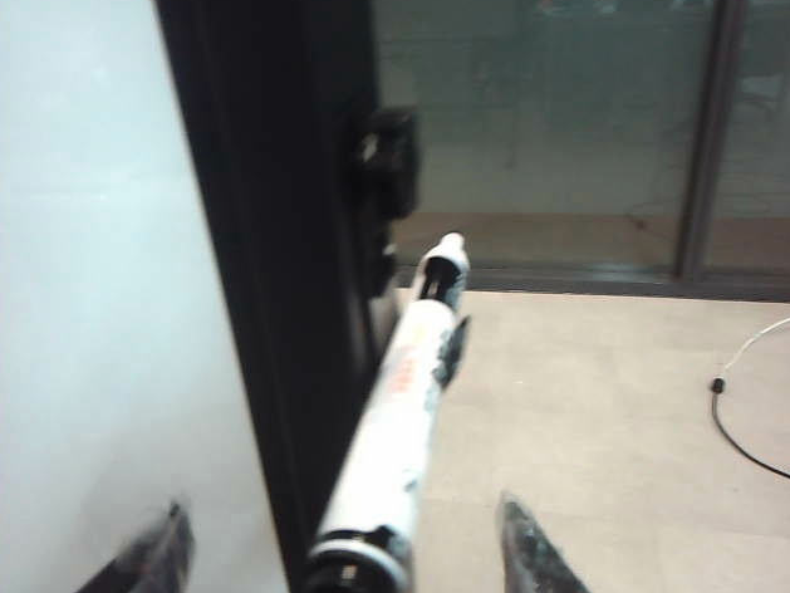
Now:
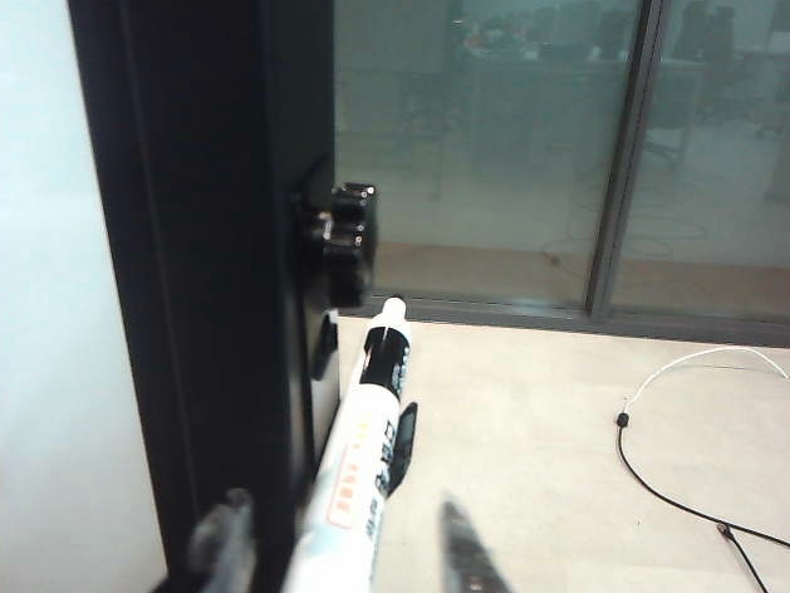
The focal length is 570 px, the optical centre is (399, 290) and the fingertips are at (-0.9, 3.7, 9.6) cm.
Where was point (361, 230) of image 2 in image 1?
[401, 147]
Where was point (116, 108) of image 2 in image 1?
[191, 56]
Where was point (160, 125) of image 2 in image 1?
[225, 66]
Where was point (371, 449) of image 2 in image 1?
[427, 348]
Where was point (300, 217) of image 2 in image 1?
[346, 138]
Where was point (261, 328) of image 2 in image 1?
[320, 240]
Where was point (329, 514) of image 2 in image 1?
[389, 394]
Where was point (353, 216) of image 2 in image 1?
[394, 136]
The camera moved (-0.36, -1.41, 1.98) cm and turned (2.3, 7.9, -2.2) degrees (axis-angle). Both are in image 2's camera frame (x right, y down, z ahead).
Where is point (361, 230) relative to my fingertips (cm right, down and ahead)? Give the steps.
Match in image 1: (401, 147)
Lens distortion: small
With the camera's turn undone = (401, 147) rotated by (-2.3, -7.9, 2.2) degrees = (327, 169)
Shift in y = 169 - 230 = -61 px
Pixels from centre = 169 - 290 = -121 px
Depth = (focal length * move down - pixels from centre * move ahead) / shift = (570 * (-1.41) - (-121) * 1.98) / (-61) = (-803.7 - (-239.58)) / (-61) = -564.12 / (-61) = 9.2 cm
Right of the camera = (x - centre x) * depth / focal length = (361 - 399) * 9.2 / 570 = -0.6 cm
Down from the camera = (y - centre y) * depth / focal length = (230 - 290) * 9.2 / 570 = -1.0 cm
Offset = (right, down, depth) - fingertips = (-0.6, -1.0, 9.2) - (-0.9, 3.7, 9.6) = (0.3, -4.7, -0.4) cm
Between the fingers? no
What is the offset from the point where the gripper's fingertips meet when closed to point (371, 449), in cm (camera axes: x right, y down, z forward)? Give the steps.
Match in image 1: (427, 348)
Lens distortion: small
With the camera's turn undone = (427, 348) rotated by (-2.3, -7.9, 2.2) degrees = (345, 371)
Shift in y = 371 - 449 = -78 px
Pixels from centre = 371 - 290 = 81 px
Depth = (focal length * move down - pixels from centre * move ahead) / shift = (570 * (-1.41) - 81 * 1.98) / (-78) = (-803.7 - 160.38) / (-78) = -964.08 / (-78) = 12.4 cm
Right of the camera = (x - centre x) * depth / focal length = (371 - 399) * 12.4 / 570 = -0.6 cm
Down from the camera = (y - centre y) * depth / focal length = (449 - 290) * 12.4 / 570 = 3.5 cm
Offset = (right, down, depth) - fingertips = (-0.6, 3.5, 12.4) - (-0.9, 3.7, 9.6) = (0.3, -0.2, 2.8) cm
Between the fingers? no
